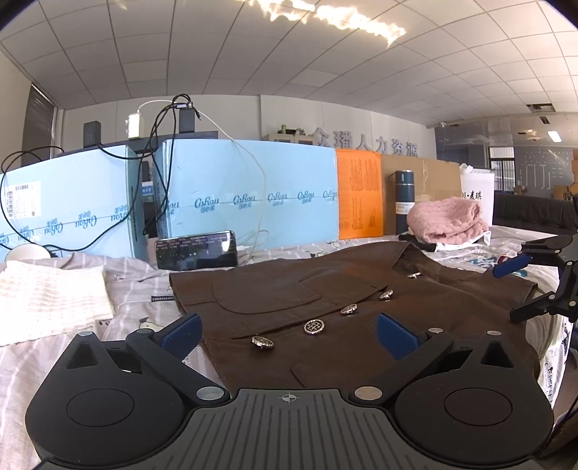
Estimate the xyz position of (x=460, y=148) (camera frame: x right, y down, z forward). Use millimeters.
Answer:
(4180, -2450, 5353)

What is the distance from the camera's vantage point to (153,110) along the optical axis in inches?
131.73

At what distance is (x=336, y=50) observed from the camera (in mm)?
2517

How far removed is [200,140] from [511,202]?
2.240 meters

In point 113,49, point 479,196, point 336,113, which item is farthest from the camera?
point 336,113

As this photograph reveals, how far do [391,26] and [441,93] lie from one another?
2.184 meters

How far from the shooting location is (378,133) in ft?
16.359

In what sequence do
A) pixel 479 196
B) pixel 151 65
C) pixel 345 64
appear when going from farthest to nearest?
pixel 345 64, pixel 151 65, pixel 479 196

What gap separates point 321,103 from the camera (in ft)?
14.353

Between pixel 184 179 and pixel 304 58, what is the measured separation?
3192 mm

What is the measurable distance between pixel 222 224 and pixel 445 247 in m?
0.525

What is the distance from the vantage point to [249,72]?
10.064 ft

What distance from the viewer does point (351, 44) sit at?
236.3cm

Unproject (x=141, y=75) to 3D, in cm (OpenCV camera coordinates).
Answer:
(-189.9, -221.7, 253.7)

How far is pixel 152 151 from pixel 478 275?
0.629 metres

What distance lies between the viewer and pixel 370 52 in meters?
2.499

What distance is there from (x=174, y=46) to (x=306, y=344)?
125.76 inches

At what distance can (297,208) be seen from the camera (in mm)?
665

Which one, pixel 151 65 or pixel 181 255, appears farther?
pixel 151 65

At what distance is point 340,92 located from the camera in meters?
3.893

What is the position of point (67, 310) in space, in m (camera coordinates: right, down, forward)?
(-0.282, 0.078, 0.248)

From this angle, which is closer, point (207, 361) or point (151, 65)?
point (207, 361)

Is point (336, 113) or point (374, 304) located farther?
point (336, 113)
